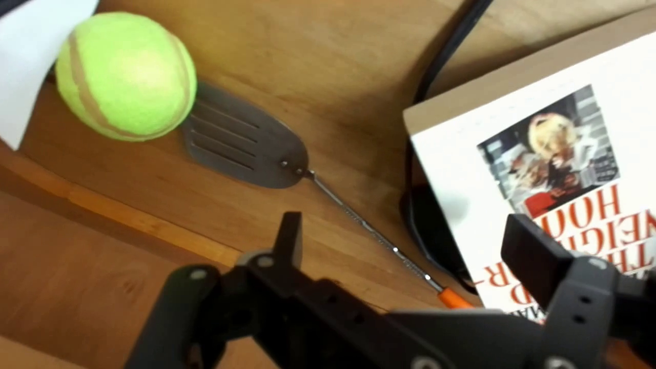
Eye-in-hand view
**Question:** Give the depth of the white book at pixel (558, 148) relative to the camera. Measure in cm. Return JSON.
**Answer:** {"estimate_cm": 16.3}

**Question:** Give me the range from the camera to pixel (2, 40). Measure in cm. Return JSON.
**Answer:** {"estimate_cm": 18.1}

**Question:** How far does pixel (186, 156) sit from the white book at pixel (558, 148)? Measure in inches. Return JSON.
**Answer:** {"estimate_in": 9.2}

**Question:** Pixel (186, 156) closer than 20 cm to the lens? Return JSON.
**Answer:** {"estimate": false}

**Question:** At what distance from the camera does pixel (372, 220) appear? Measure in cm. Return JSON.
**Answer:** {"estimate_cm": 27.1}

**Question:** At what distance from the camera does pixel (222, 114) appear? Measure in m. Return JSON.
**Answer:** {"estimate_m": 0.235}

